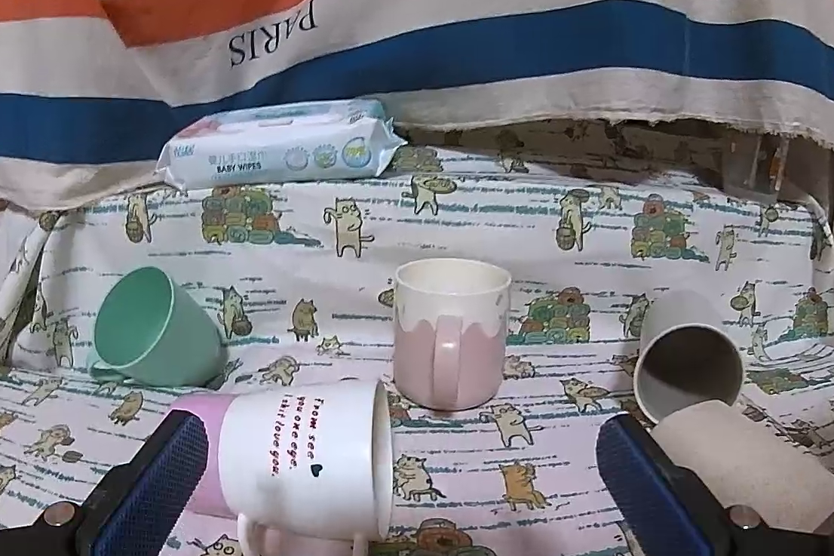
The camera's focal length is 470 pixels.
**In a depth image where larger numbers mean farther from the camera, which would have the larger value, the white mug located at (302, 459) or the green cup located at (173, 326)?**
the green cup

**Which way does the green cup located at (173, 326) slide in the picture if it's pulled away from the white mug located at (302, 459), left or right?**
left

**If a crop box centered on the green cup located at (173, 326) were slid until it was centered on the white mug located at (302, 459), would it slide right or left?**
right

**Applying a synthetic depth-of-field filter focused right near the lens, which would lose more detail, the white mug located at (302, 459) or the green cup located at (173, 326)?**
the green cup

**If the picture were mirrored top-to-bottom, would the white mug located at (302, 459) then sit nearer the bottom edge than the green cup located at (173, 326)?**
no

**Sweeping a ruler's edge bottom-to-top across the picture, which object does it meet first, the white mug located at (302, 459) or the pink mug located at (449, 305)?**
the white mug

